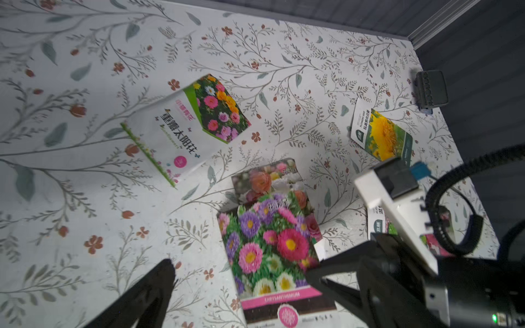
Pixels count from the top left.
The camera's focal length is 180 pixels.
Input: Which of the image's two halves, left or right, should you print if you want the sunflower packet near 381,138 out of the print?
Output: left
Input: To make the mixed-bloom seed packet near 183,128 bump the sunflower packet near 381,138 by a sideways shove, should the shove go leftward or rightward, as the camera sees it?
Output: rightward
